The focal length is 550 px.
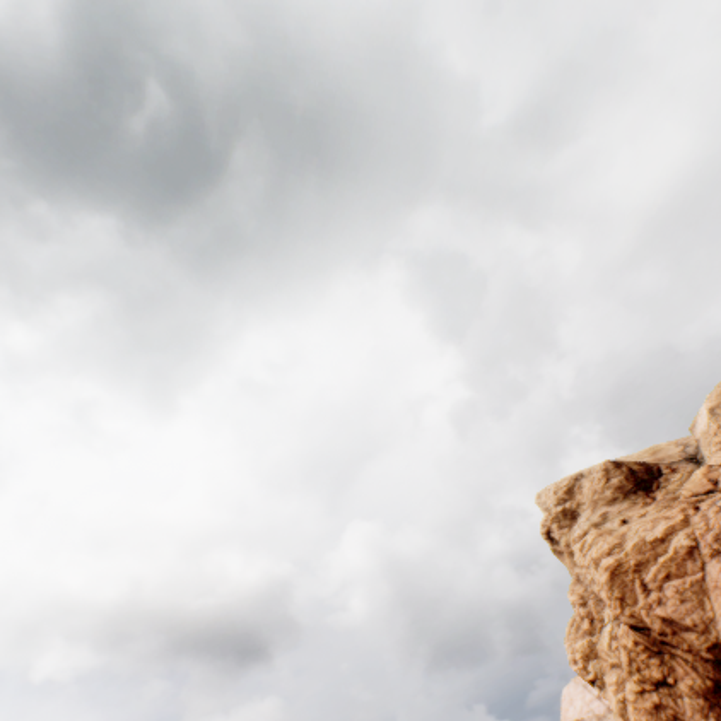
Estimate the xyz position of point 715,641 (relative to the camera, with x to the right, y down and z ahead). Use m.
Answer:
(16.56, 13.15, 23.74)

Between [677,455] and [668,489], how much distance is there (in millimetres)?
4342

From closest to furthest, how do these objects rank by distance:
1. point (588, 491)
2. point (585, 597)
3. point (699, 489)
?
point (699, 489) < point (585, 597) < point (588, 491)

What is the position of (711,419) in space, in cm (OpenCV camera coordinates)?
(2379, 438, 3656)

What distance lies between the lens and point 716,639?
2370 centimetres

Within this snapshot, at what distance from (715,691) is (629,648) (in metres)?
4.06

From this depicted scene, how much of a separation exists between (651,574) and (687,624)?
2.72 meters

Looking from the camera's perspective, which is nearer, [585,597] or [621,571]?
[621,571]

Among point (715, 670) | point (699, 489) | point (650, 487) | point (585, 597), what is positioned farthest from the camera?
point (650, 487)

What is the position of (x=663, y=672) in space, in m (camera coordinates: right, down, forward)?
(15.49, 15.87, 25.64)

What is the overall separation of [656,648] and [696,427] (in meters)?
17.4

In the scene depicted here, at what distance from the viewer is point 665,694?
83.8 ft

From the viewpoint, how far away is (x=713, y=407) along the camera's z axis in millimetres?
36391

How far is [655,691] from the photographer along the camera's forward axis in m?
26.0

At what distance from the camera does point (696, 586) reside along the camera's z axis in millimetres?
25094

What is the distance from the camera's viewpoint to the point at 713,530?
26.1 metres

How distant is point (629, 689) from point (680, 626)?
5.35m

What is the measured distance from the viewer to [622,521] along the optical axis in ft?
116

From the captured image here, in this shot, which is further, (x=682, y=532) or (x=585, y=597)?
(x=585, y=597)

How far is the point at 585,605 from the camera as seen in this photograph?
32.8m

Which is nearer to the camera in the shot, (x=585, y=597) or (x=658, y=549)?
(x=658, y=549)

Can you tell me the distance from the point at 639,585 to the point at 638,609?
120 centimetres

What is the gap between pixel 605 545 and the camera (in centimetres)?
3332
